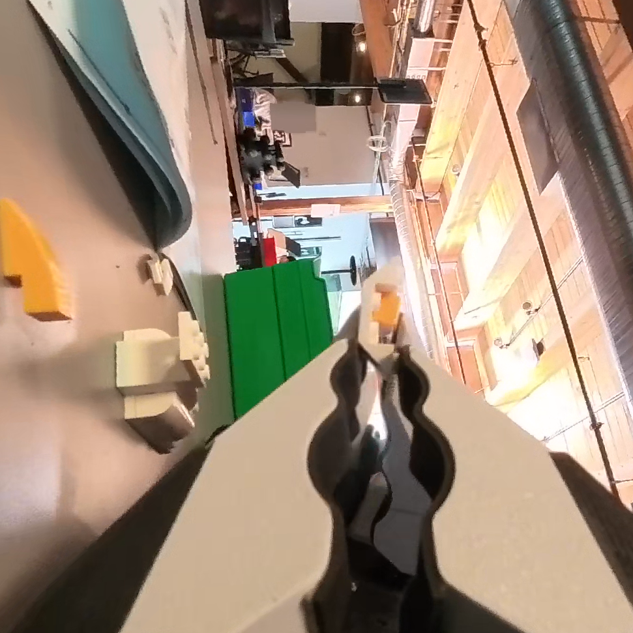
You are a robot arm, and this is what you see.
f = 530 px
### Would the point at (x=621, y=165) be more than 1200 mm from the camera in this shot?
a: No
b: Yes
b

### Is distance camera to the point at (x=279, y=452) smaller than 70 mm?
a: Yes
b: No
b

### Is the point at (x=543, y=141) more in the foreground than the point at (x=37, y=223)?
a: No
b: Yes
a

### Check which of the point at (x=242, y=525) and the point at (x=628, y=391) is farther from the camera.
a: the point at (x=628, y=391)
b: the point at (x=242, y=525)
a

### The point at (x=280, y=592) — depth?
a: 66 mm
b: 30 mm
c: 307 mm
d: 142 mm
a

### Let me check the distance from the point at (x=242, y=525) to the point at (x=543, y=141).
a: 3813 mm
b: 7133 mm
a

